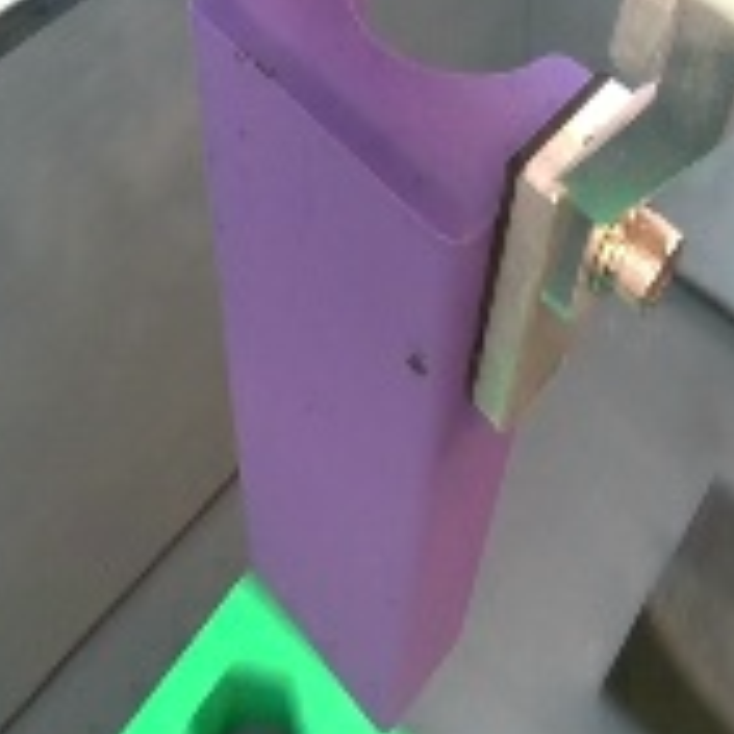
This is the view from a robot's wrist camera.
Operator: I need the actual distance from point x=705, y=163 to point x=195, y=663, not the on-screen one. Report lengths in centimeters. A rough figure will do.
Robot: Roughly 41 centimeters in a straight line.
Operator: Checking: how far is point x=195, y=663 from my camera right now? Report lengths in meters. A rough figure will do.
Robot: Maybe 0.37 meters.
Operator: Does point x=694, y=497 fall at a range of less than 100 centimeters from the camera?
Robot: Yes.
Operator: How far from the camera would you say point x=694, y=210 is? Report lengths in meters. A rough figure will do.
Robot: Close to 0.55 meters.
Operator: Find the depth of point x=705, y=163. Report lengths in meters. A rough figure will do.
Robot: Its depth is about 0.55 meters.
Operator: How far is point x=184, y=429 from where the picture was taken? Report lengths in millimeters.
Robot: Its depth is about 451 millimeters.
